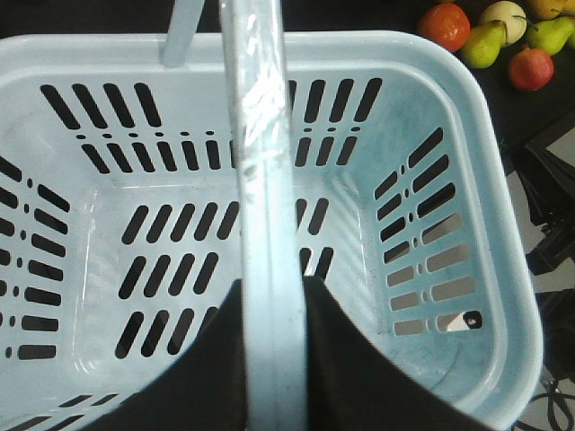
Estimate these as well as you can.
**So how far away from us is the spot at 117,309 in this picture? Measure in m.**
around 0.33 m

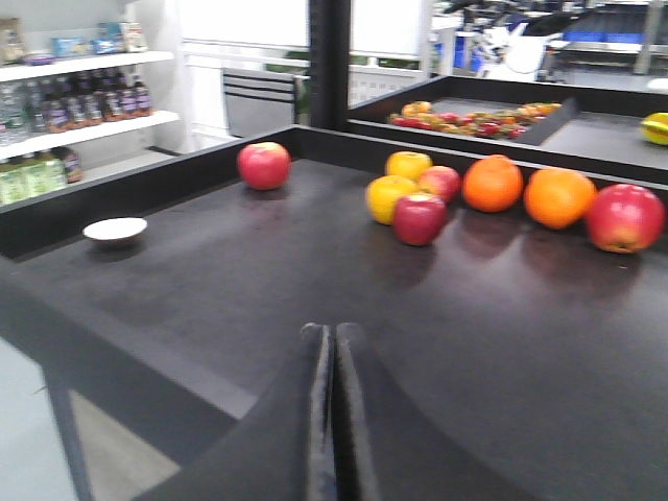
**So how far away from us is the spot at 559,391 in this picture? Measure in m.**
around 0.50 m

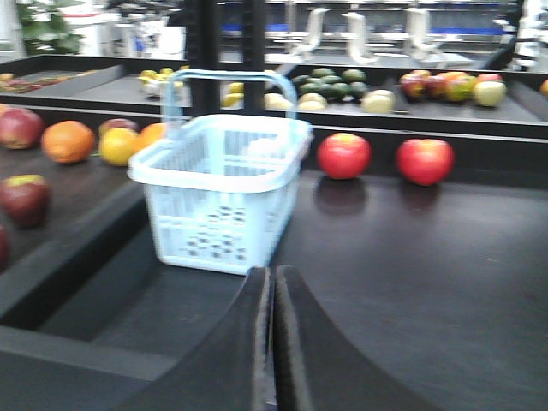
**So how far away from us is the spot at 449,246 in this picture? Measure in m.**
around 0.64 m

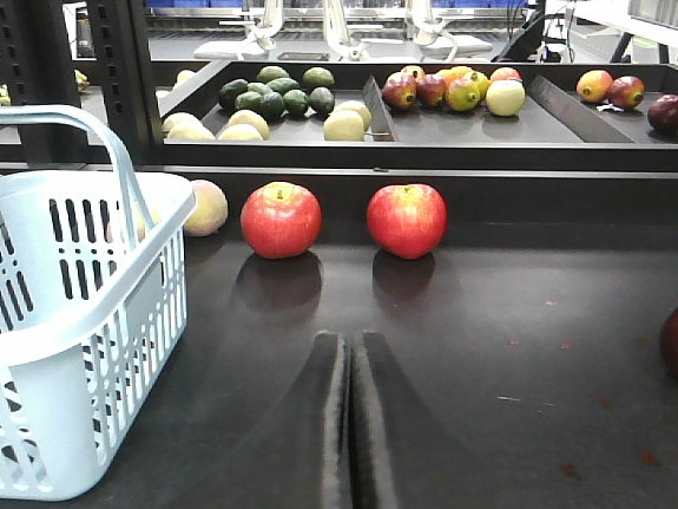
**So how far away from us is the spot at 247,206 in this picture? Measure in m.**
around 0.71 m

